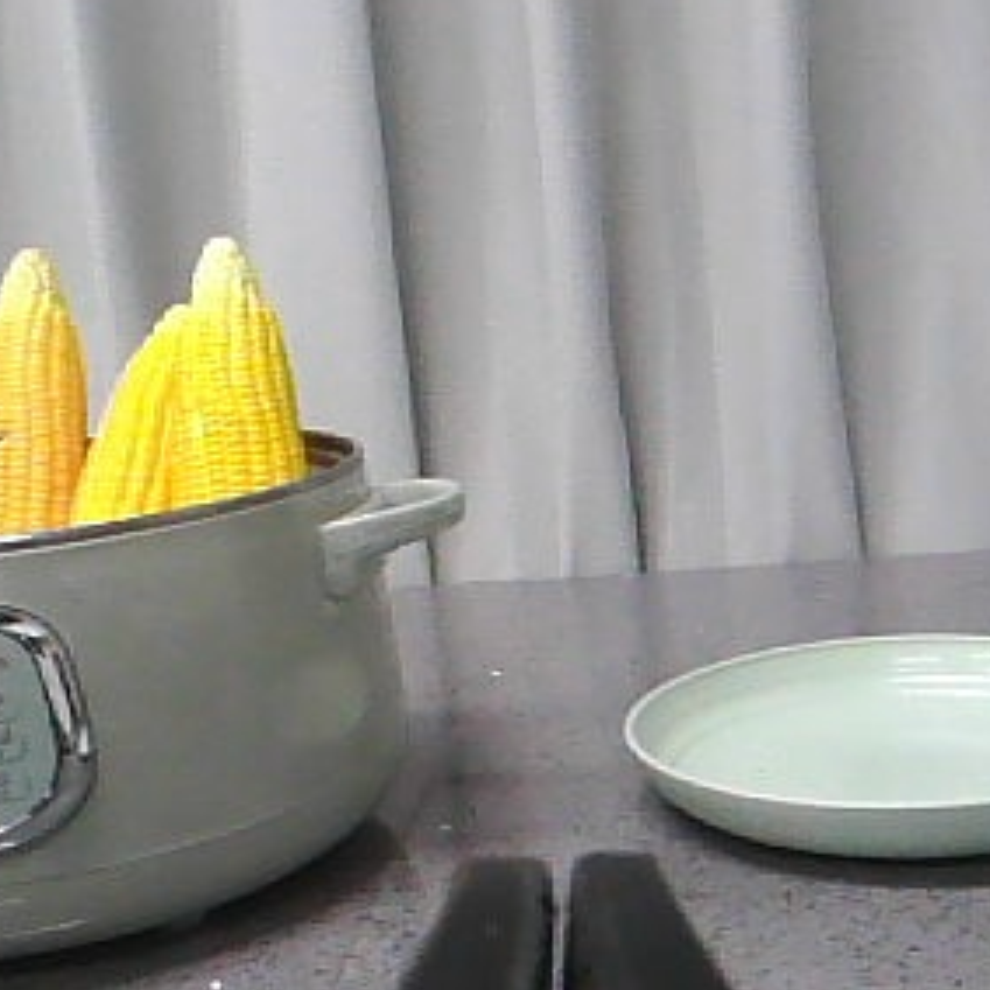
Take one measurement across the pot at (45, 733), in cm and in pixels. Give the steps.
Actual size ≈ 12.1 cm
Endpoints: (26, 537), (66, 944)
Apparent size = √((66 - 26)² + (944 - 537)²) = 409 px
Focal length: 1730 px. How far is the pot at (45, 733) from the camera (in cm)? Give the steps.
Depth = focal length × actual size / apparent size = 1730 × 12.1 / 409 = 51.2 cm
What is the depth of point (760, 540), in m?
1.007
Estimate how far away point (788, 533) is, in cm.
100.1
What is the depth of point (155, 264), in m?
0.998
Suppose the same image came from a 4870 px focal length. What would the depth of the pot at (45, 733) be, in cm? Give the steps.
Depth = focal length × actual size / apparent size = 4870 × 12.1 / 409 = 144.1 cm
